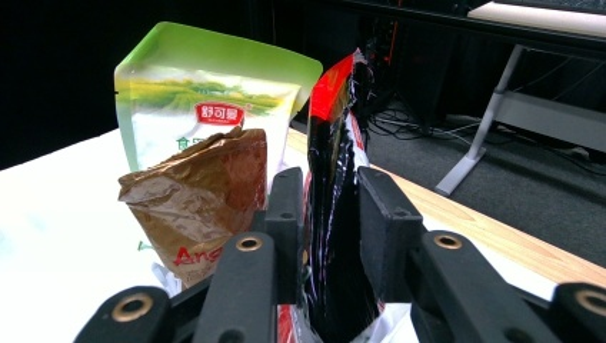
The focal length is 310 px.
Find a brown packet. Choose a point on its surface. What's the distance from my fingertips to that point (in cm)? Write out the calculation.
Where the fingertips would meet: pixel (326, 189), depth ≈ 11.2 cm
Brown packet: pixel (195, 197), depth ≈ 17.3 cm
Ahead = object depth − fingertip depth = 17.3 − 11.2 = 6.1 cm
Right of the fingertips ≈ -6.8 cm
Down from the fingertips ≈ 0.8 cm
Total distance = √(ahead² + right² + down²) = √(6.1² + (-6.8)² + 0.8²) = 9.2 cm
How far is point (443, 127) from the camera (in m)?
1.839
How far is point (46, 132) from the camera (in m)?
1.009
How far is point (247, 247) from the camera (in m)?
0.070
